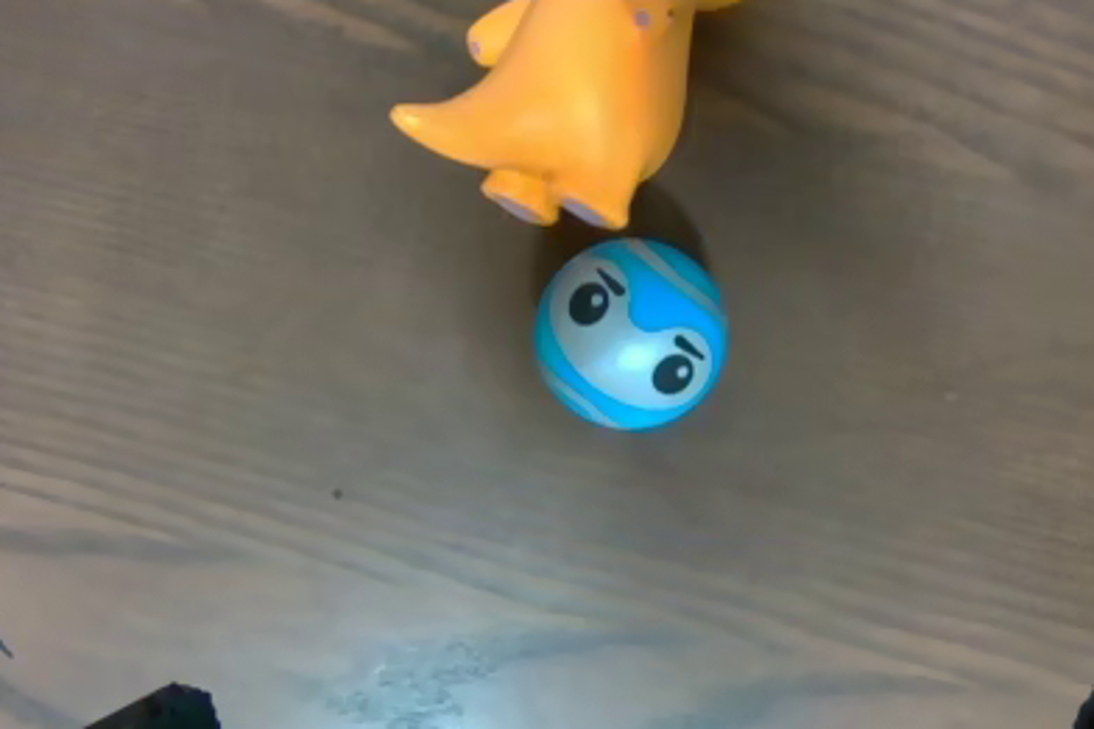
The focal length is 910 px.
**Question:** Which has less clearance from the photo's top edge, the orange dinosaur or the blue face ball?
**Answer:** the orange dinosaur

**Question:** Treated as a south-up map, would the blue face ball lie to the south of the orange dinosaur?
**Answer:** no

